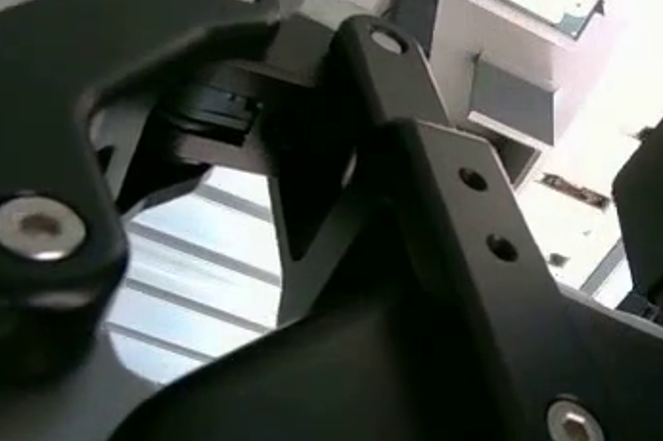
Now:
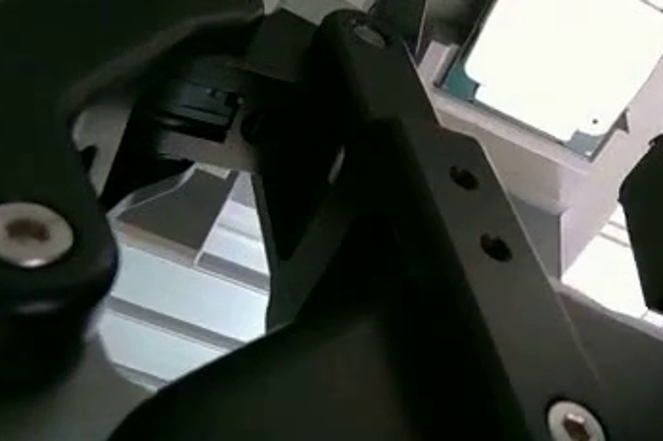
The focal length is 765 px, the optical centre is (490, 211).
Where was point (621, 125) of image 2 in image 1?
[599, 9]
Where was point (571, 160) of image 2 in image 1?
[561, 39]
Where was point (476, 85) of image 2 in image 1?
out of view
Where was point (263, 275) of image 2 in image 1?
hidden
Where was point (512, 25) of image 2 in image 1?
out of view
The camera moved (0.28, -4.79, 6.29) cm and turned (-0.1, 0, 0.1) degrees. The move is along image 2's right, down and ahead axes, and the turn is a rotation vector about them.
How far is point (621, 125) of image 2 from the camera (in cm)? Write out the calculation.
Match in image 1: (599, 9)
Lens distortion: small
Corrected for the turn = (599, 9) rotated by (0.1, 0, -0.1) degrees = (599, 7)
Parallax in y = 7 − 125 = -118 px
Pixels from centre = 7 − 211 = -204 px
Depth = (focal length × move down − pixels from centre × move ahead) ÷ parallax = (765 × (-4.79) − (-204) × 6.29) ÷ (-118) = (-3664.35 − (-1283.16)) ÷ (-118) = -2381.19 ÷ (-118) = 20.2 cm
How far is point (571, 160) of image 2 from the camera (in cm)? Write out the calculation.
Match in image 1: (561, 39)
Lens distortion: small
Corrected for the turn = (561, 39) rotated by (0.1, 0, -0.1) degrees = (561, 37)
Parallax in y = 37 − 160 = -123 px
Pixels from centre = 37 − 211 = -174 px
Depth = (focal length × move down − pixels from centre × move ahead) ÷ parallax = (765 × (-4.79) − (-174) × 6.29) ÷ (-123) = (-3664.35 − (-1094.46)) ÷ (-123) = -2569.89 ÷ (-123) = 20.9 cm
